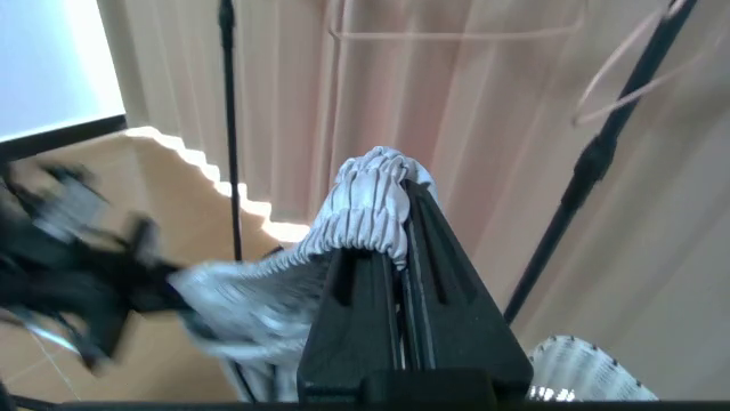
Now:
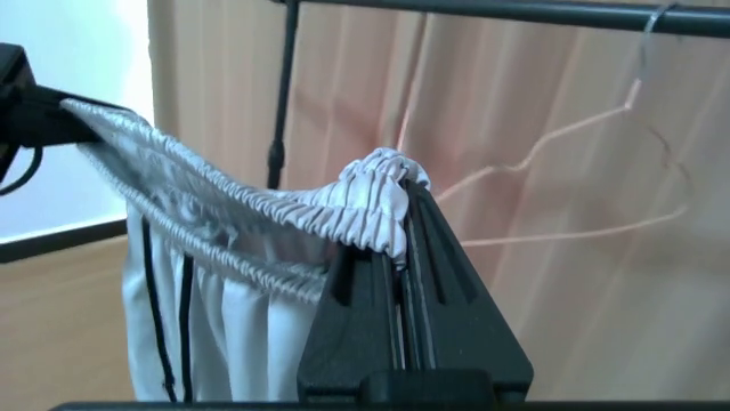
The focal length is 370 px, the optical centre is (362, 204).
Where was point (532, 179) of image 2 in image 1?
[469, 20]
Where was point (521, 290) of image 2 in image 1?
[464, 132]
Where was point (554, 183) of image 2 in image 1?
[489, 21]
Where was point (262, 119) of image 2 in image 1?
out of view
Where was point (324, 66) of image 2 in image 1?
out of view
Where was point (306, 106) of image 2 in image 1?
out of view
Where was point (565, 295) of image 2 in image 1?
[499, 130]
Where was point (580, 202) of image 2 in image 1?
[511, 38]
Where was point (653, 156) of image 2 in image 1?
out of view
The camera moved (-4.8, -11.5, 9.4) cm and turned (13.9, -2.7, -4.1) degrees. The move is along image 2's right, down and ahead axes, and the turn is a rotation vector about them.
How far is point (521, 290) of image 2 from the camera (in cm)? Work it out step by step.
Match in image 1: (464, 132)
Lens distortion: small
Without the rotation = (464, 132) rotated by (-13.9, 2.7, 4.1) degrees = (483, 230)
Disparity in y = 230 - 290 = -60 px
Pixels from centre = 230 - 204 = 26 px
Depth = (focal length * move down - pixels from centre * move ahead) / disparity = (370 * (-11.5) - 26 * 9.4) / (-60) = (-4255 - 244.4) / (-60) = -4499.4 / (-60) = 75.0 cm
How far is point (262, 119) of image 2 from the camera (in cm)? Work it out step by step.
Match in image 1: out of view, so can't triangulate
Depth: about 95.5 cm
